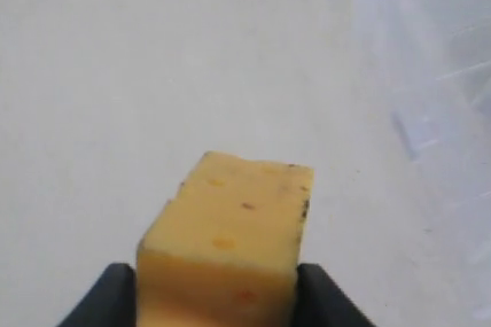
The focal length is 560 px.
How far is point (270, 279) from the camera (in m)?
0.108
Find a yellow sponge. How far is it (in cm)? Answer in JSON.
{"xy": [230, 231], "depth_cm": 11.9}
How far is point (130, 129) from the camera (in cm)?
44.5
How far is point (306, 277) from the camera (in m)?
0.109
